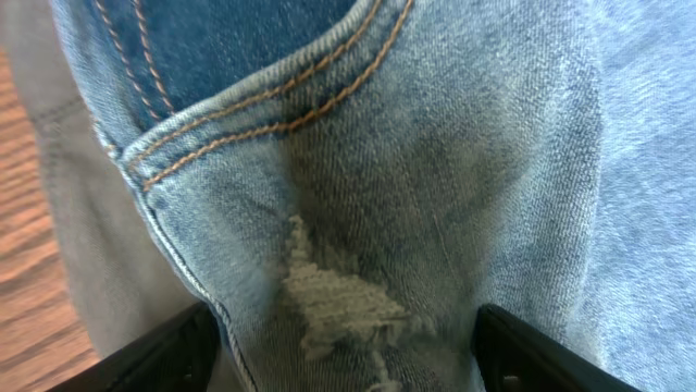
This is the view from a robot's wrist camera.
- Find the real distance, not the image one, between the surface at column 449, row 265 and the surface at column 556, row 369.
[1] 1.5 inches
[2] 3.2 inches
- 1
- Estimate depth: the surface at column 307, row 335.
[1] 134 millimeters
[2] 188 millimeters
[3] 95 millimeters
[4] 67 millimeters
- 3
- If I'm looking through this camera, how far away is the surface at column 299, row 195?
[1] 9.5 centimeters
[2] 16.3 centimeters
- 1
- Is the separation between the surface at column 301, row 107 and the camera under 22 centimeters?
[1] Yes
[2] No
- 1
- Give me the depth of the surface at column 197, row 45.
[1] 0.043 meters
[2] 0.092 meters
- 2
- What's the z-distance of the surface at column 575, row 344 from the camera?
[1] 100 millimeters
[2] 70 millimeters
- 1
